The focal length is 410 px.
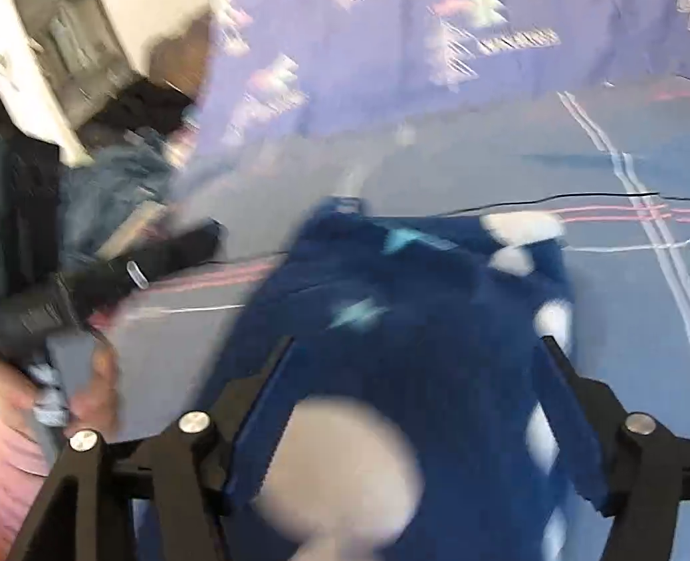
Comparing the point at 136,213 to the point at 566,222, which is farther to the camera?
the point at 136,213

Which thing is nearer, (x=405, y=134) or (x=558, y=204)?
(x=558, y=204)

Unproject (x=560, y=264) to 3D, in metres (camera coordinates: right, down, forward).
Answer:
(0.132, -0.008, 0.228)

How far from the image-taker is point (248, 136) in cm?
96.8

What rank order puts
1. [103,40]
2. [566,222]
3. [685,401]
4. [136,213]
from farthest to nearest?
[103,40]
[136,213]
[566,222]
[685,401]

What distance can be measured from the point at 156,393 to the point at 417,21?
0.91m

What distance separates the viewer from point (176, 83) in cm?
133.9

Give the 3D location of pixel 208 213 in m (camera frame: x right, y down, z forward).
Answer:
(-0.225, -0.103, 0.637)

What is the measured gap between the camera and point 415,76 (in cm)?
76.6

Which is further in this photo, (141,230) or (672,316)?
(141,230)

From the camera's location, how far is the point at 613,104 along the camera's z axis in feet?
1.55

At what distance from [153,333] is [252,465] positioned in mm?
412

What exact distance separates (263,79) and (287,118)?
0.29 metres

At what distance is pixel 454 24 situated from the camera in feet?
2.50

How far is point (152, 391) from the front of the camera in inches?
14.52

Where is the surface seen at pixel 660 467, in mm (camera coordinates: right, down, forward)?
(56, 38, 54)

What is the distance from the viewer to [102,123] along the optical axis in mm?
1244

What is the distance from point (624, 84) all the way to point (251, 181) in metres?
0.70

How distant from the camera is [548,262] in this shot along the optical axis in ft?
0.74

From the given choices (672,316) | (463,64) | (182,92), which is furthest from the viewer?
(182,92)

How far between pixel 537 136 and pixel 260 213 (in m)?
0.38

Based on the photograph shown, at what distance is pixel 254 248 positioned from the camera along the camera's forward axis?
48.2cm

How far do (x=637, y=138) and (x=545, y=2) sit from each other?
54.7 cm
